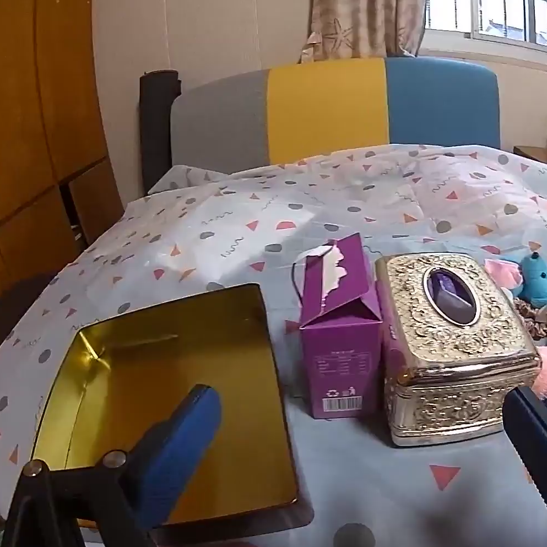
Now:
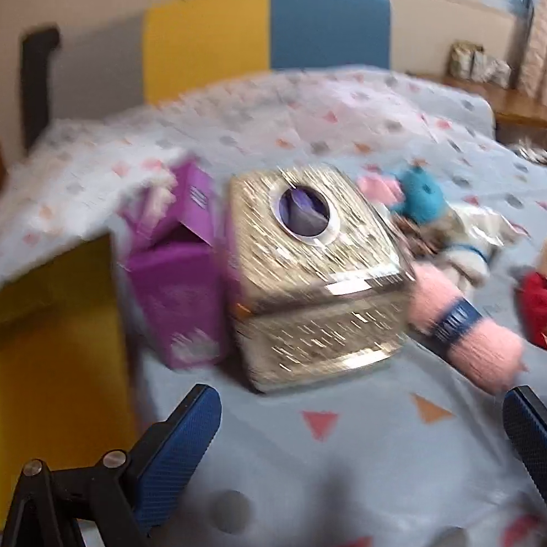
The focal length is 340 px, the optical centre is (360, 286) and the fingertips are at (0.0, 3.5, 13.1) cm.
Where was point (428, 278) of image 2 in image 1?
[545, 358]
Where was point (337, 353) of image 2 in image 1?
[471, 419]
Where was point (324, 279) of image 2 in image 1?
[471, 356]
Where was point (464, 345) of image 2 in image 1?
out of view
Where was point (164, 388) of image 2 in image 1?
[302, 432]
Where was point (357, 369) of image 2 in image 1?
[480, 433]
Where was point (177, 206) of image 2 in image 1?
[349, 281]
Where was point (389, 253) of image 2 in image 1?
[521, 337]
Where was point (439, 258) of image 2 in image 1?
out of view
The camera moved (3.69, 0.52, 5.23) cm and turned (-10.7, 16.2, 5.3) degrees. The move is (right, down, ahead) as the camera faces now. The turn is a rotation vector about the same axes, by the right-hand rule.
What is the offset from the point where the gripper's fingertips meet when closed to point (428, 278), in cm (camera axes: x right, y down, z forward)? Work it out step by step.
In image 1: (545, 358)
Lens distortion: too large to triangulate
Depth ≈ 29.4 cm
Right of the camera = (x − centre x) × depth / focal length = (428 − 360) × 29.4 / 340 = 5.9 cm
Down from the camera = (y − centre y) × depth / focal length = (278 − 286) × 29.4 / 340 = -0.7 cm
Offset = (right, down, depth) − fingertips = (5.9, -0.7, 29.4) − (0.0, 3.5, 13.1) = (5.9, -4.2, 16.3) cm
Would the fingertips close on that exact spot? no
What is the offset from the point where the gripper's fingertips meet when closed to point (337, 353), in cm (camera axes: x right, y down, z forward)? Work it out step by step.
In image 1: (471, 419)
Lens distortion: too large to triangulate
Depth ≈ 24.1 cm
Right of the camera = (x − centre x) × depth / focal length = (337 − 360) × 24.1 / 340 = -1.6 cm
Down from the camera = (y − centre y) × depth / focal length = (353 − 286) × 24.1 / 340 = 4.7 cm
Offset = (right, down, depth) − fingertips = (-1.6, 4.7, 24.1) − (0.0, 3.5, 13.1) = (-1.6, 1.2, 11.0) cm
Would the fingertips close on that exact spot? no
